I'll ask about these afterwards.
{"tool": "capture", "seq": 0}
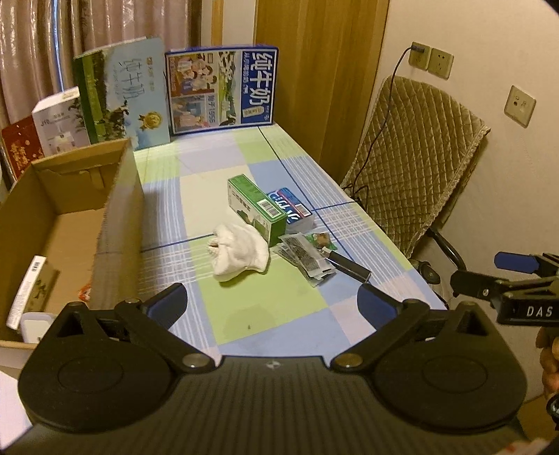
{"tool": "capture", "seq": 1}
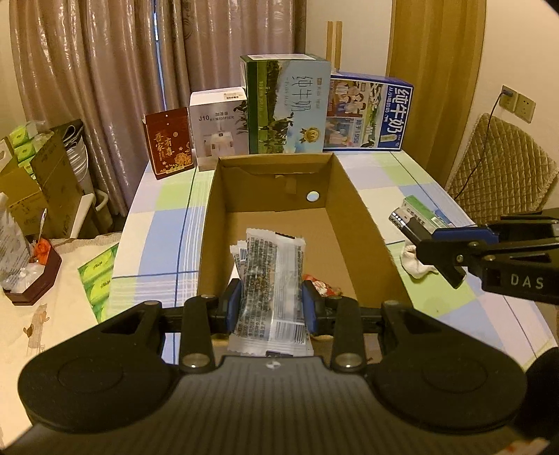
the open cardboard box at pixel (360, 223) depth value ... 36.2 cm
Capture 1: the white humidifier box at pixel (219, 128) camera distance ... 58.1 cm
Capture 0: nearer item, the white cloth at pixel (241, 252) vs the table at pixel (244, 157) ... The white cloth
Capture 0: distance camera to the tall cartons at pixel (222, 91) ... 59.1 cm
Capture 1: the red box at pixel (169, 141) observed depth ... 57.4 cm
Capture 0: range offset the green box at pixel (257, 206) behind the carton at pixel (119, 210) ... 9.4 cm
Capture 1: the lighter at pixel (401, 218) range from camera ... 18.9 cm
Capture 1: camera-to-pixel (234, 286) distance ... 13.2 cm
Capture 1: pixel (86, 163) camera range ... 117.6 cm
